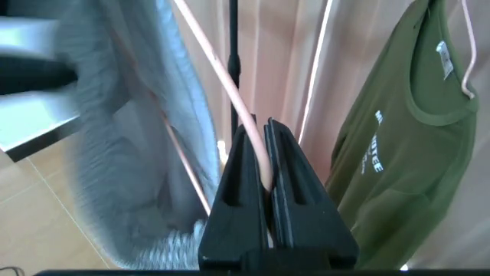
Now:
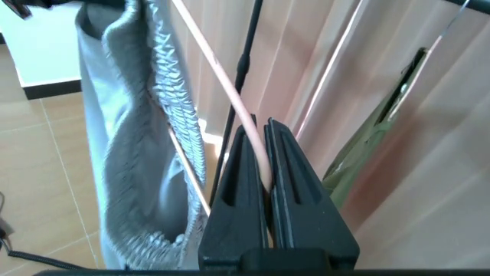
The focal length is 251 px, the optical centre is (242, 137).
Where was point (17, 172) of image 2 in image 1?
[28, 241]
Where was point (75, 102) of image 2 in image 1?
[60, 151]
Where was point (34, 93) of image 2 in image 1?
[18, 154]
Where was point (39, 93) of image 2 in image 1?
[23, 152]
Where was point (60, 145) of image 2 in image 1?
[63, 199]
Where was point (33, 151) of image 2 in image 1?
[37, 214]
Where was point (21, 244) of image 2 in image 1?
out of view
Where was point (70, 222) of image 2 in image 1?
hidden
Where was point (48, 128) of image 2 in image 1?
[44, 185]
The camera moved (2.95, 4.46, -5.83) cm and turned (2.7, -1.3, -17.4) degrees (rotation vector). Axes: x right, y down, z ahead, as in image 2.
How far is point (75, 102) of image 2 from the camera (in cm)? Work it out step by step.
Same point in image 1: (60, 151)
Lens distortion: small
With the camera's turn undone = (60, 151) rotated by (-2.7, 1.3, 17.4) degrees = (71, 109)
Parallax in y = 109 - 102 = 7 px, too small to triangulate
Depth by eye ≈ 149.4 cm
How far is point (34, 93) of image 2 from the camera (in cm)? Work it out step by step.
Same point in image 1: (18, 154)
Lens distortion: small
With the camera's turn undone = (18, 154) rotated by (-2.7, 1.3, 17.4) degrees = (32, 100)
Parallax in y = 100 - 93 = 7 px, too small to triangulate
Depth by eye ≈ 146.4 cm
